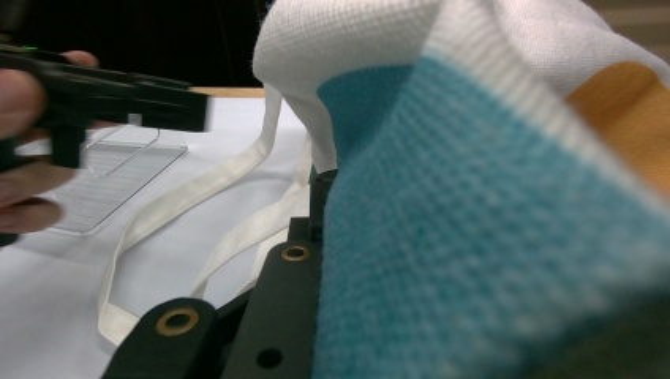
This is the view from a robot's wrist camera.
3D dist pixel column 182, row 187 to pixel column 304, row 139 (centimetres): 14
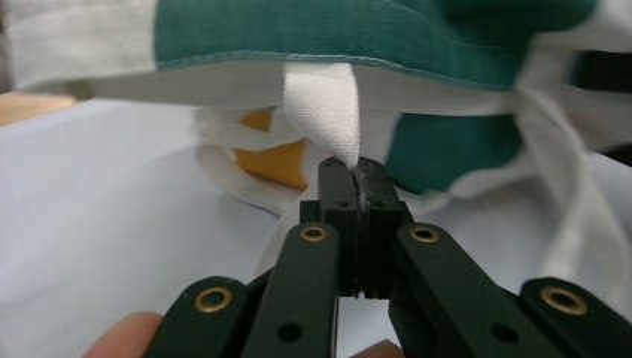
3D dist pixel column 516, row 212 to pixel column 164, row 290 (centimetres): 27
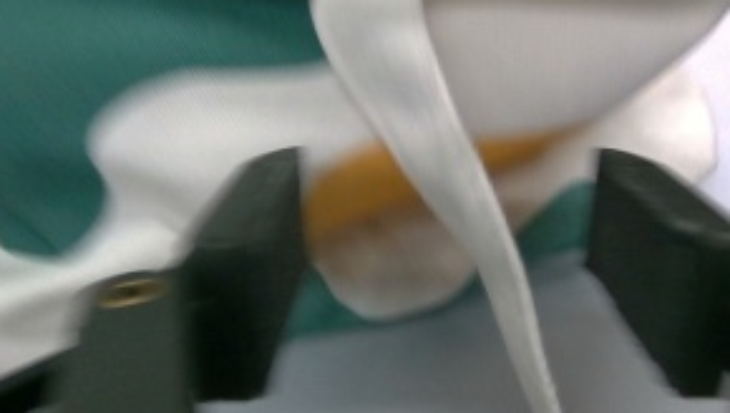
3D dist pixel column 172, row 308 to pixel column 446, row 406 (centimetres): 11
